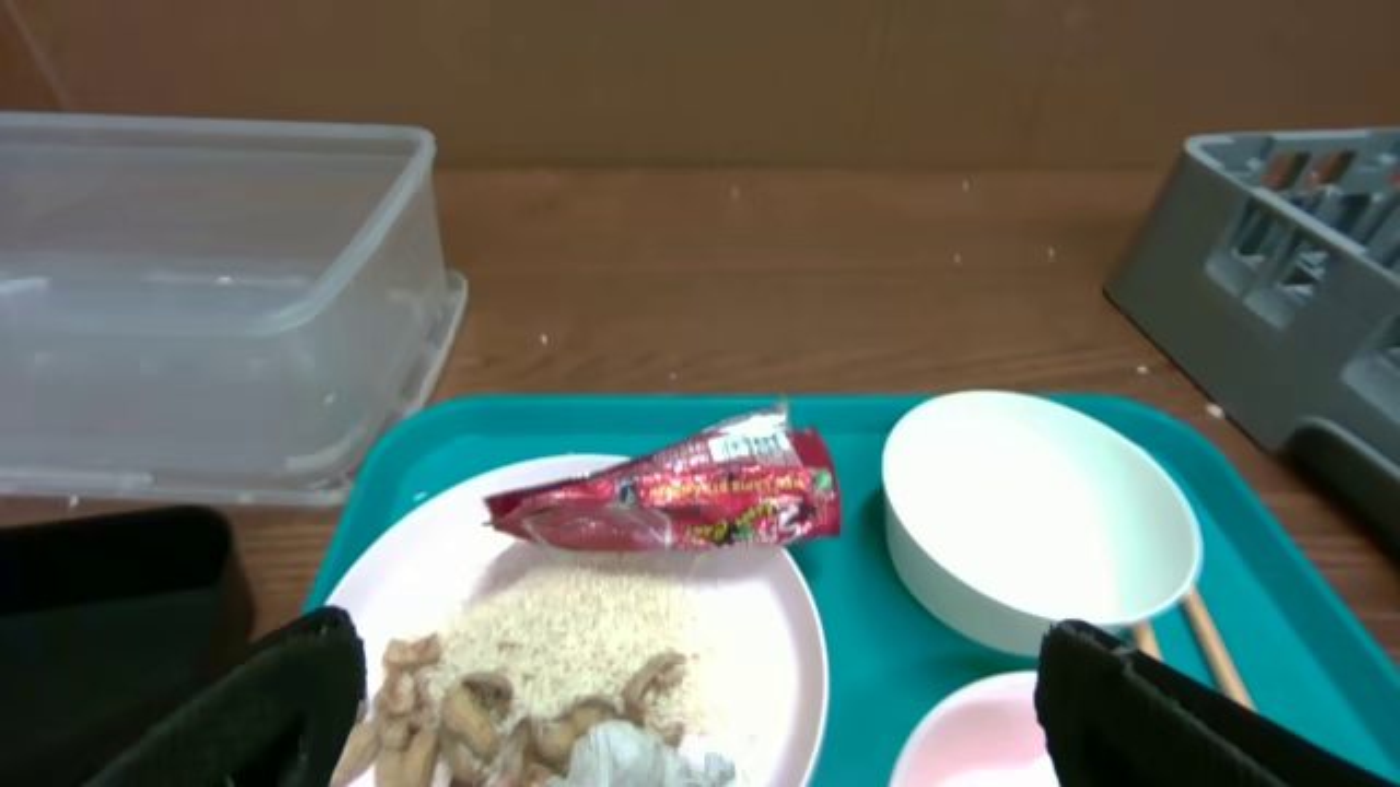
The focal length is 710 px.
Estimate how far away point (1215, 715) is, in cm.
6.7
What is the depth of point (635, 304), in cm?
44.9
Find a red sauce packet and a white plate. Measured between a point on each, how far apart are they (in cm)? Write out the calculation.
Red sauce packet: at (731, 488), depth ≈ 27.7 cm
White plate: at (410, 580), depth ≈ 28.6 cm
Gap in the image plane ≈ 13.5 cm
Depth gap = 28.6 − 27.7 = 0.9 cm
Straight-line distance = √(gap in the image plane² + depth gap²) = √(13.5² + 0.9²) = 13.5 cm
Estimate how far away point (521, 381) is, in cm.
39.2
